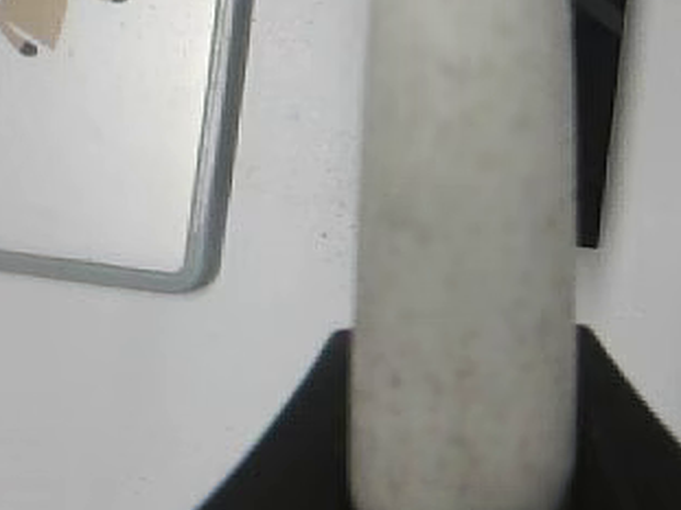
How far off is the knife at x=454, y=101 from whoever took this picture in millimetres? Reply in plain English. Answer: Roughly 84 mm.
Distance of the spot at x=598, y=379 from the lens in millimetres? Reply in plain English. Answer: Approximately 103 mm.
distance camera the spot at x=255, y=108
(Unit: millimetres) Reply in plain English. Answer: It's 393 mm away.
